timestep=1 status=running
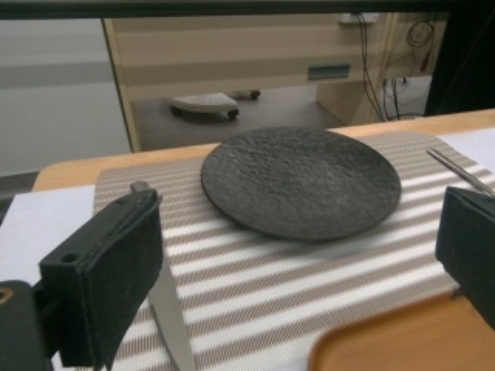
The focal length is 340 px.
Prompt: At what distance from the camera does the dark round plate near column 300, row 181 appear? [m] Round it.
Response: ~0.4 m

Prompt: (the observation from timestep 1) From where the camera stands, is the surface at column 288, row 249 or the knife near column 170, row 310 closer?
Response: the knife near column 170, row 310

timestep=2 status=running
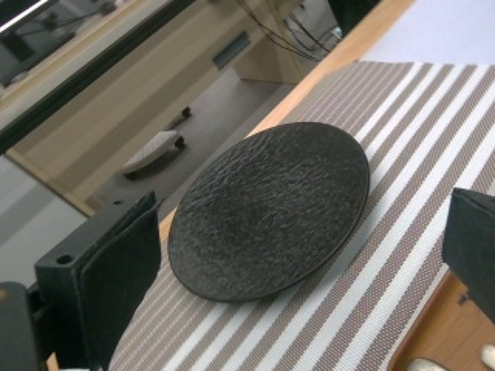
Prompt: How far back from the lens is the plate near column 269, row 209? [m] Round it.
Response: ~0.3 m

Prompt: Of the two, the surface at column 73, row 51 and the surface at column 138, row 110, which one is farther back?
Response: the surface at column 138, row 110

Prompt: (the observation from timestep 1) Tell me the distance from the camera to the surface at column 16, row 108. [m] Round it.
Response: ~1.2 m

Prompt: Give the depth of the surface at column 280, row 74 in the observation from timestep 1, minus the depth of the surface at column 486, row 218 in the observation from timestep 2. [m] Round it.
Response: 1.4 m

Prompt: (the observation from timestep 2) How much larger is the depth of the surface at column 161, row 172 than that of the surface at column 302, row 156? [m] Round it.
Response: ~1.5 m

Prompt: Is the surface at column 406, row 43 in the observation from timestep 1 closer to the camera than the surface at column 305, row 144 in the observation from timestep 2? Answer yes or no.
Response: no

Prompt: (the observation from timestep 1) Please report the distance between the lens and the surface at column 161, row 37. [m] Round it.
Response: ~1.3 m

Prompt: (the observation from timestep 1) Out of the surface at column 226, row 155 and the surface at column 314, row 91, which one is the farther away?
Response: the surface at column 314, row 91

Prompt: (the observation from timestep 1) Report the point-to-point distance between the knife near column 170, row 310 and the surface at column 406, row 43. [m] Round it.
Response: ~1.7 m

